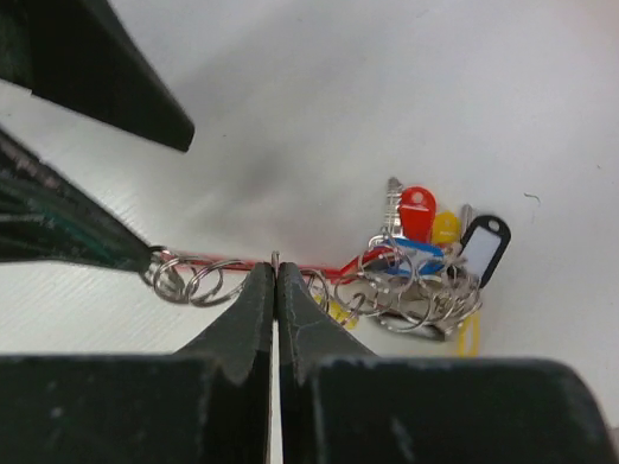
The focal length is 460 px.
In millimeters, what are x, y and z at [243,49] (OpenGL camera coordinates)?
(-38, 106, -263)

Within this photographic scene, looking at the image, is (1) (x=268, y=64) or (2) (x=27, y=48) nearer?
(2) (x=27, y=48)

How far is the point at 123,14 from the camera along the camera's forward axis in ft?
0.86

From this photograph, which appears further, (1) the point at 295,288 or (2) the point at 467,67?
(2) the point at 467,67

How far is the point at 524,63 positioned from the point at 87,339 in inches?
11.71

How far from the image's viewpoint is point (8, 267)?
0.26 meters

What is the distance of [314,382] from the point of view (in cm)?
3.7

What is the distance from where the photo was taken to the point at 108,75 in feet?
0.49

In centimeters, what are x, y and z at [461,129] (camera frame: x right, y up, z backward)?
(8.7, 5.8, -26.8)

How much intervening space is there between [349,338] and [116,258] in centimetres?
7.9

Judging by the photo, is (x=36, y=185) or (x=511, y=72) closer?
(x=36, y=185)

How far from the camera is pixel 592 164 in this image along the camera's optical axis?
0.887 feet

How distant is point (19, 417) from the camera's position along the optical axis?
0.099 ft

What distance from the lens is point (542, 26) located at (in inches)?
10.65

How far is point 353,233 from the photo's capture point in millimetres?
264

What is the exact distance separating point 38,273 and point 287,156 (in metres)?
0.16

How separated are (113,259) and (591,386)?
266 millimetres
